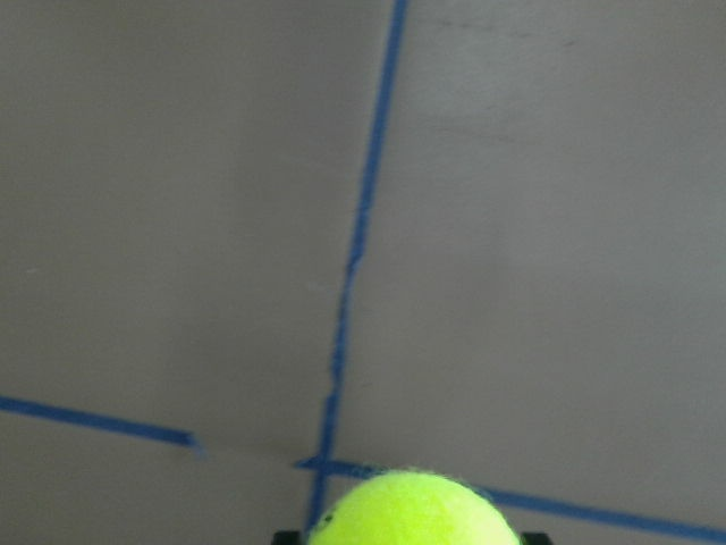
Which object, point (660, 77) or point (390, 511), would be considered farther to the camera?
point (660, 77)

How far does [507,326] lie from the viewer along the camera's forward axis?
1.170ft

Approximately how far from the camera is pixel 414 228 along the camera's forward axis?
0.365 m

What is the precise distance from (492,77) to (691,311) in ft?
0.691

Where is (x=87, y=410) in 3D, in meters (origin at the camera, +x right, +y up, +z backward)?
(-0.190, -0.096, -0.359)

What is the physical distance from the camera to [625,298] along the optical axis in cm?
35.6

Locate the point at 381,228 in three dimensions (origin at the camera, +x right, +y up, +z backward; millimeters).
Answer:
(12, 29, -365)

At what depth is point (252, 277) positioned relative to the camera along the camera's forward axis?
0.365 meters

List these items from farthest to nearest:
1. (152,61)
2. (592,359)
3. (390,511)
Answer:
1. (152,61)
2. (592,359)
3. (390,511)

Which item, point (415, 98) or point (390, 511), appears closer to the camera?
point (390, 511)

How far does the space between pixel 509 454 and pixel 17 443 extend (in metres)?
0.335

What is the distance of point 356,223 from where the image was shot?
36.6cm

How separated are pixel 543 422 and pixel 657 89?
0.809 feet

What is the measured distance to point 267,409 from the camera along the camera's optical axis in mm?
356

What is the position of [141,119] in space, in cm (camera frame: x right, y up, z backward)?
(-16.1, 10.9, -37.7)

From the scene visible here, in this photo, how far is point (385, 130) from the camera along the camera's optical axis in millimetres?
372

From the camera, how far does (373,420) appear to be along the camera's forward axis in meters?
0.353

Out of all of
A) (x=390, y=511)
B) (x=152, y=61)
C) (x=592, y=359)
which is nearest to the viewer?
(x=390, y=511)

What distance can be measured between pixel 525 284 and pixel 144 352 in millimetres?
266

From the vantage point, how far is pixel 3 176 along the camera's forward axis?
376mm

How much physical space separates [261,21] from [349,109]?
93mm

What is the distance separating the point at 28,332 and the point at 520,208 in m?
0.353
